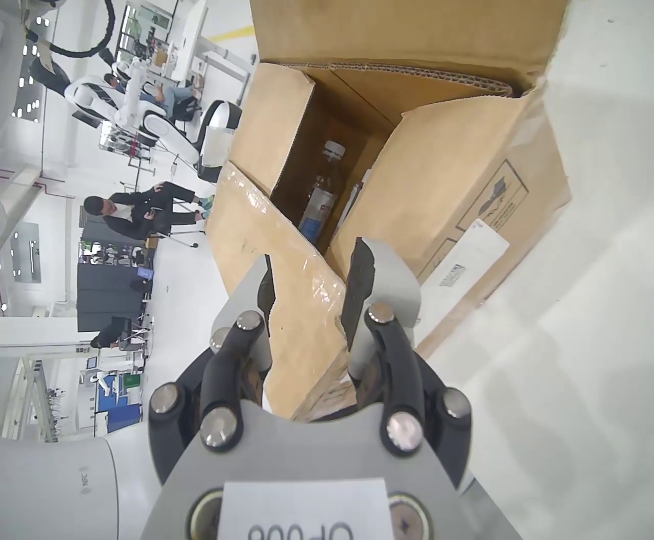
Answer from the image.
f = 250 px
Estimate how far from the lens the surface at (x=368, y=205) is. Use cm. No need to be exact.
That's 18 centimetres.
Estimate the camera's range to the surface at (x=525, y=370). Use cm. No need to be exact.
I'd estimate 18 centimetres.
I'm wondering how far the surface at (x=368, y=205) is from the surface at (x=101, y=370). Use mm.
Just about 6817 millimetres.
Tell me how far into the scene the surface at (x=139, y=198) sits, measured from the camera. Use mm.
Maybe 2234 millimetres.
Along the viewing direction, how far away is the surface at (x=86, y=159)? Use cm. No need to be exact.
Roughly 505 centimetres.
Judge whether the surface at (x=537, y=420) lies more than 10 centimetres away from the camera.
yes
